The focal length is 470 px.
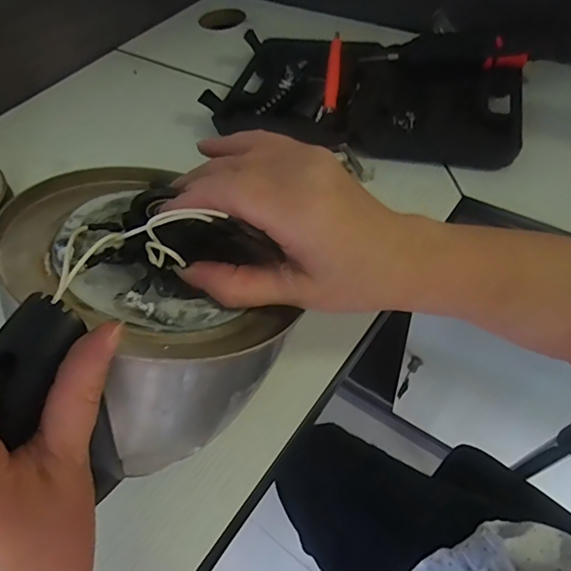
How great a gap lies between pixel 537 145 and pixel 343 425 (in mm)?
794

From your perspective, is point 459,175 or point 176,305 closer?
point 176,305

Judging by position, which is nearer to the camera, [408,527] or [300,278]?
[300,278]

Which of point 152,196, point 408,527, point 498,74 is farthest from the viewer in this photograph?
point 498,74

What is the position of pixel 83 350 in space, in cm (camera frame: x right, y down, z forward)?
(-7.1, 2.3, 16.5)

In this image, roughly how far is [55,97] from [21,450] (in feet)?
2.26

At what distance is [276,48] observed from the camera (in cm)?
63.8

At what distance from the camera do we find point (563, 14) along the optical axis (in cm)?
54.1

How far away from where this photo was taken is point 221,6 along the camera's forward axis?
2.633ft

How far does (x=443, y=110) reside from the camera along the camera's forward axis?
1.753 ft

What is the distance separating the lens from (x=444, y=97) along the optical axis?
1.773ft

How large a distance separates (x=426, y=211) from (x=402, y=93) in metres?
0.17

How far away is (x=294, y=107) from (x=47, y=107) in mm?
386

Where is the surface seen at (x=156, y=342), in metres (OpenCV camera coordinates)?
(-0.056, 0.025, 0.201)

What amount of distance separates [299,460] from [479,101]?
46.6cm

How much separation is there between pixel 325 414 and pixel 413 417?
0.23 metres

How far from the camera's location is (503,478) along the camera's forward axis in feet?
1.90

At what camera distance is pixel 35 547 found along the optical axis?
0.487 feet

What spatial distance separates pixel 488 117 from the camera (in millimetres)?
493

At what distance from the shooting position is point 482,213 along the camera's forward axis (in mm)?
468

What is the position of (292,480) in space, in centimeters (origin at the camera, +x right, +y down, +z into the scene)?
(0.8, 23.8, 57.1)

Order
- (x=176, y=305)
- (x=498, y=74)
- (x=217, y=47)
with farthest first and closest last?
(x=217, y=47), (x=498, y=74), (x=176, y=305)

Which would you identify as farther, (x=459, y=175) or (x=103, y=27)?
(x=103, y=27)
